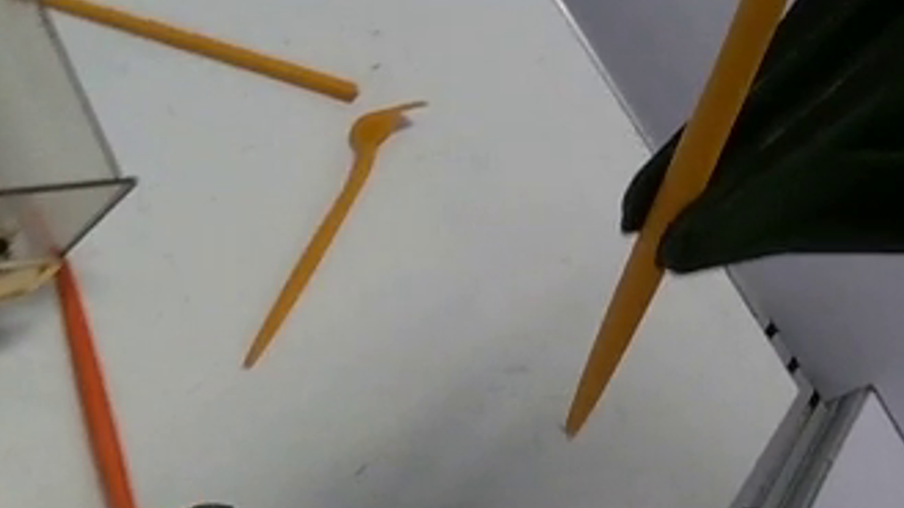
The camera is 32.6 centimeters above the tabletop.
